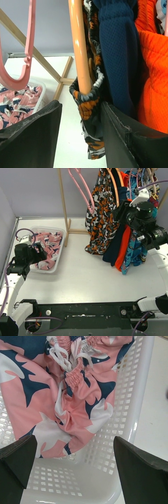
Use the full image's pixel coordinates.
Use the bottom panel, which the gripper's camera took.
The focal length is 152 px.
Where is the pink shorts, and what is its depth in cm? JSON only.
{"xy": [68, 406], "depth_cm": 26.9}
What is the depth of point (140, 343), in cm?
25.6
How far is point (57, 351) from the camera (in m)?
0.205
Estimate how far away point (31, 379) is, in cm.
23.2
